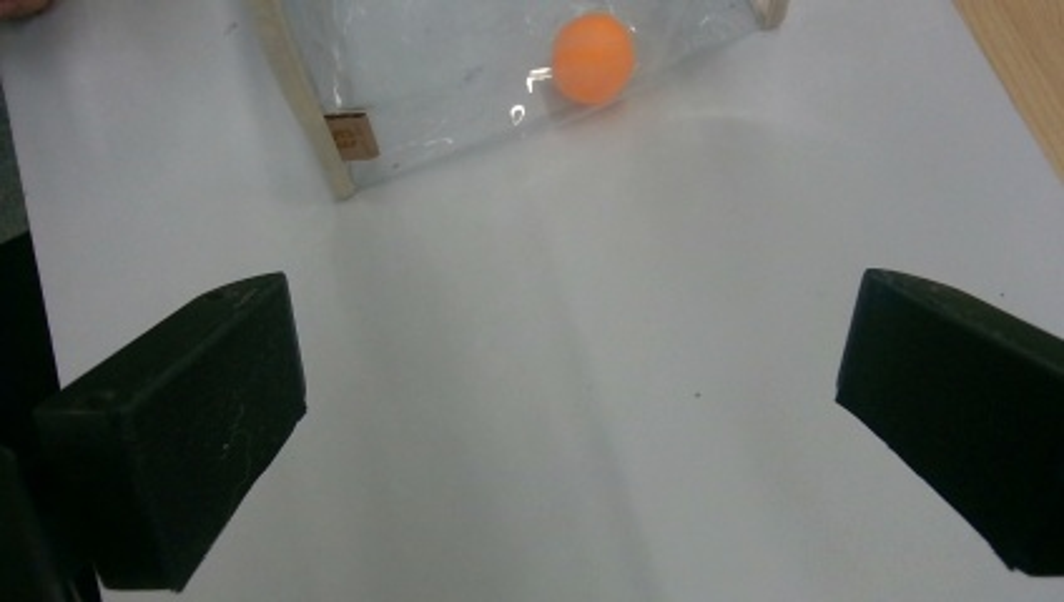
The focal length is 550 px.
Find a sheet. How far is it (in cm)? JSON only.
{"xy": [565, 377], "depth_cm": 26.1}
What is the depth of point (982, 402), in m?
0.07
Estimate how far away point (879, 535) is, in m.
0.24
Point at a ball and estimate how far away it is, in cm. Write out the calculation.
Pixel: (595, 58)
Opposite edges: (553, 60), (633, 60)
Span in the image = 633 - 553 = 80 px
True span ~ 4.0 cm
Distance = focal length * true span / span in the image = 550 * 4.0 / 80 = 27.5 cm
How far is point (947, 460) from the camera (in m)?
0.07
